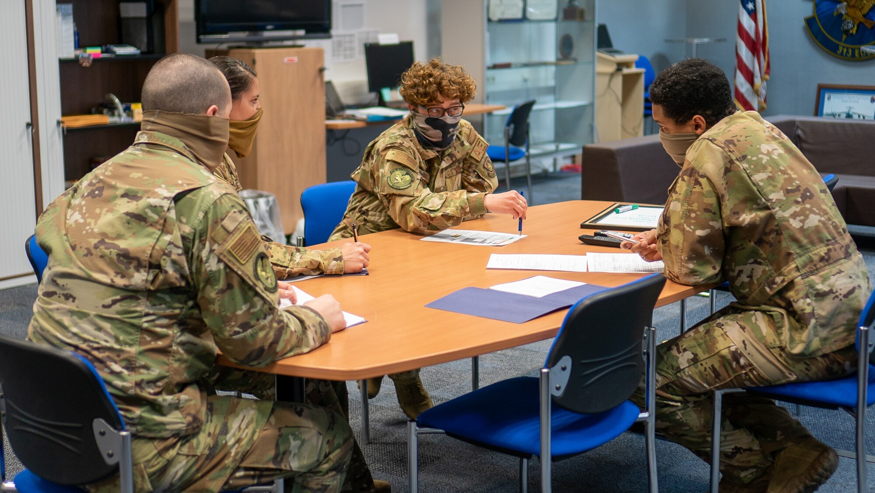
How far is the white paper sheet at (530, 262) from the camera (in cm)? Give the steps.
Opposite edges: (488, 260), (587, 264)
True span ≈ 27.2 cm
Apparent span = √((587 − 488)² + (264 − 260)²) = 99 px
Focal length ≈ 870 px
Depth = focal length × true span ÷ apparent span = 870 × 27.2 ÷ 99 = 239.0 cm
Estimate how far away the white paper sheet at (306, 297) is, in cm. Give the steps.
Opposite edges: (281, 298), (365, 322)
True span ≈ 19.9 cm
Apparent span = √((365 − 281)² + (322 − 298)²) = 87 px
Depth = focal length × true span ÷ apparent span = 870 × 19.9 ÷ 87 = 199.0 cm
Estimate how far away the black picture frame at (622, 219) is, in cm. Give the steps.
Opposite edges: (581, 223), (656, 227)
True span ≈ 25.0 cm
Apparent span = √((656 − 581)² + (227 − 223)²) = 75 px
Depth = focal length × true span ÷ apparent span = 870 × 25.0 ÷ 75 = 290.0 cm
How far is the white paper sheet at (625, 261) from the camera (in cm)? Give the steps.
Opposite edges: (587, 262), (664, 263)
True span ≈ 21.3 cm
Apparent span = √((664 − 587)² + (263 − 262)²) = 77 px
Depth = focal length × true span ÷ apparent span = 870 × 21.3 ÷ 77 = 240.7 cm
